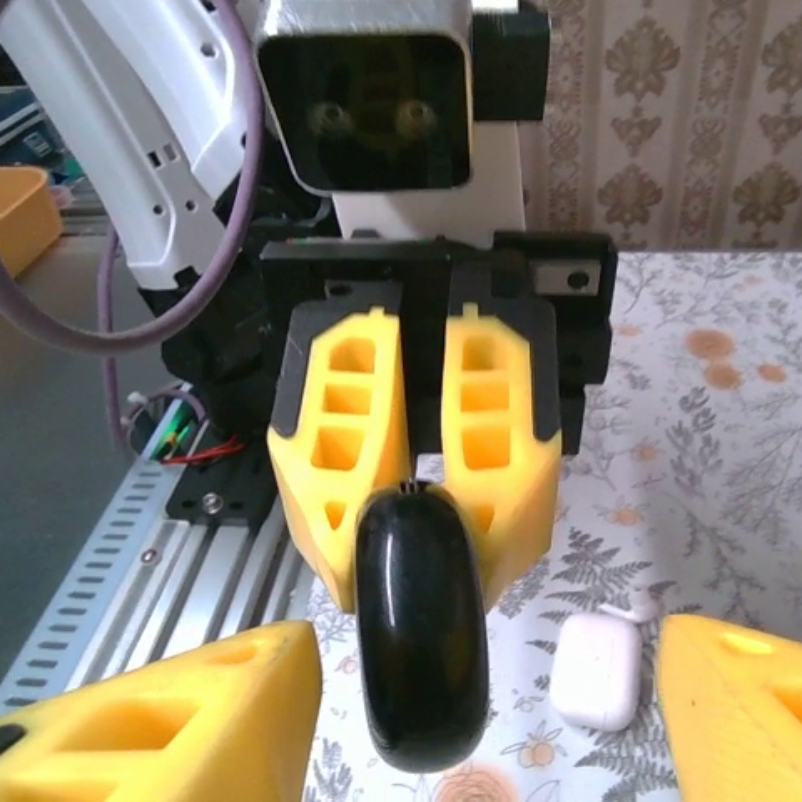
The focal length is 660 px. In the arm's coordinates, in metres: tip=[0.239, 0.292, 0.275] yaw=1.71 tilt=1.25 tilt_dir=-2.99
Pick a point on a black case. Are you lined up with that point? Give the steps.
Black case: pixel (421, 644)
Where the gripper would land if it went straight down: (491, 677)
Error right in the image ≈ -0.011 m
Error up in the image ≈ 0.003 m
Image right, in the arm's axes = (cos(yaw), sin(yaw)) = (cos(1.71), sin(1.71)) = (-0.139, 0.990)
Image up, in the arm's axes = (-sin(yaw), cos(yaw)) = (-0.990, -0.139)
Move = error right * image right + error up * image up = -0.011 * (-0.139, 0.990) + 0.003 * (-0.990, -0.139) = (-0.001, -0.011) m
Goal = tip + move = (0.239, 0.292) + (-0.001, -0.011) = (0.238, 0.281) m
Length of the move = sqrt((-0.001)^2 + (-0.011)^2) = 0.011 m
Lined up (within 0.02 m)? 0.011 < 0.02, so yes
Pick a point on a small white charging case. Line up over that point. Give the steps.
Small white charging case: pixel (602, 670)
Where the gripper would land if it went straight down: (491, 677)
Error right in the image ≈ 0.053 m
Error up in the image ≈ 0.103 m
Image right, in the arm's axes = (cos(yaw), sin(yaw)) = (cos(1.71), sin(1.71)) = (-0.139, 0.990)
Image up, in the arm's axes = (-sin(yaw), cos(yaw)) = (-0.990, -0.139)
Move = error right * image right + error up * image up = 0.053 * (-0.139, 0.990) + 0.103 * (-0.990, -0.139) = (-0.109, 0.038) m
Goal = tip + move = (0.239, 0.292) + (-0.109, 0.038) = (0.130, 0.330) m
Length of the move = sqrt((-0.109)^2 + 0.038^2) = 0.115 m
Lined up before moving (within 0.02 m)? 0.115 >= 0.02, so no
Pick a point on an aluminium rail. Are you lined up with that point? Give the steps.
Aluminium rail: pixel (161, 570)
Where the gripper would land if it went straight down: (491, 677)
Error right in the image ≈ -0.216 m
Error up in the image ≈ 0.188 m
Image right, in the arm's axes = (cos(yaw), sin(yaw)) = (cos(1.71), sin(1.71)) = (-0.139, 0.990)
Image up, in the arm's axes = (-sin(yaw), cos(yaw)) = (-0.990, -0.139)
Move = error right * image right + error up * image up = -0.216 * (-0.139, 0.990) + 0.188 * (-0.990, -0.139) = (-0.156, -0.240) m
Goal = tip + move = (0.239, 0.292) + (-0.156, -0.240) = (0.083, 0.052) m
Length of the move = sqrt((-0.156)^2 + (-0.240)^2) = 0.286 m
Lined up (within 0.02 m)? 0.286 >= 0.02, so no
